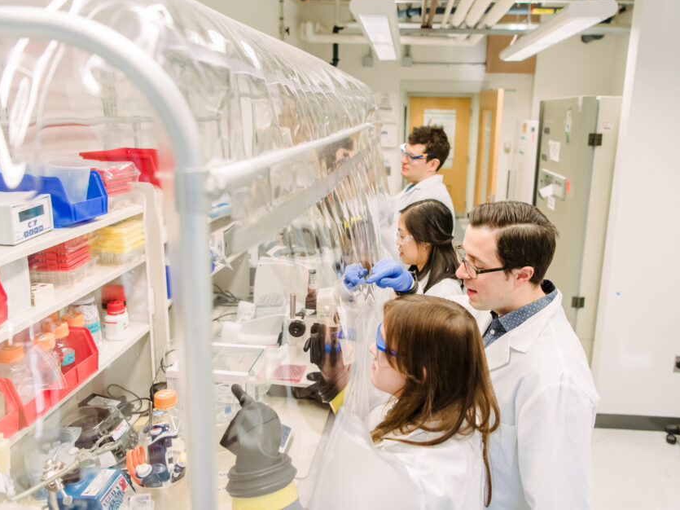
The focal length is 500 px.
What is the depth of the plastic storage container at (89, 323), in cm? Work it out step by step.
Edge pixels: (71, 304), (100, 344)
Actual size ≈ 16.6 cm
Size in pixels = √((100 − 71)² + (344 − 304)²) = 49 px
Depth = focal length × actual size / size in pixels = 500 × 16.6 / 49 = 169.4 cm
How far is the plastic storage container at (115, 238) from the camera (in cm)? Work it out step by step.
Edge pixels: (91, 240), (145, 240)
Actual size ≈ 18.5 cm
Size in pixels = 145 − 91 = 54 px
Depth = focal length × actual size / size in pixels = 500 × 18.5 / 54 = 171.3 cm
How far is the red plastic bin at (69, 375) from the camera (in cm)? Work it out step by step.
Edge pixels: (82, 327), (50, 408)
Actual size ≈ 26.7 cm
Size in pixels = √((82 − 50)² + (408 − 327)²) = 87 px
Depth = focal length × actual size / size in pixels = 500 × 26.7 / 87 = 153.4 cm
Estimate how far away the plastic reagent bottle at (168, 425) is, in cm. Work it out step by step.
Edge pixels: (163, 388), (171, 473)
Actual size ≈ 26.3 cm
Size in pixels = √((171 − 163)² + (473 − 388)²) = 85 px
Depth = focal length × actual size / size in pixels = 500 × 26.3 / 85 = 154.7 cm
